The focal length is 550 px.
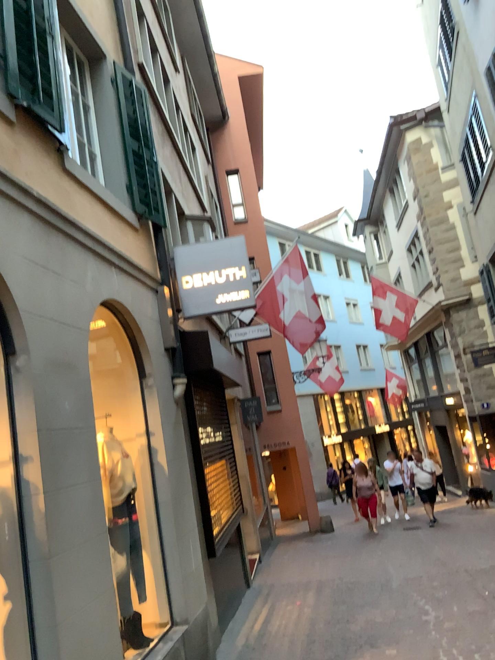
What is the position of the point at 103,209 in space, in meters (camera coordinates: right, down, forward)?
(-1.16, -0.93, 4.49)

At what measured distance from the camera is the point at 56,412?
3092 mm

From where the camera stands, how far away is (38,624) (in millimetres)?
2723

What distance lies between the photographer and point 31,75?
11.7 feet

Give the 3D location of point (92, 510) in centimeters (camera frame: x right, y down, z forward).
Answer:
(-91, 111, 328)

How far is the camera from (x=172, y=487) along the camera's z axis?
4828mm

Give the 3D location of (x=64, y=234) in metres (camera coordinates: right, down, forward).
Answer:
(-1.19, -0.58, 3.61)

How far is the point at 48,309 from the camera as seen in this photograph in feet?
10.6

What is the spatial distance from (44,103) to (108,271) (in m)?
1.29

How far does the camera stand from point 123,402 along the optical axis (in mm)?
4750

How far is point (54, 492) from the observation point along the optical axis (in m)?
2.92

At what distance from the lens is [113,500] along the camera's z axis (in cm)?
431

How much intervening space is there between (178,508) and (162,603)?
0.75m

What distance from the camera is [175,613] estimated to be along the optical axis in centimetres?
445

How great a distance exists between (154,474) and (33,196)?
257 cm
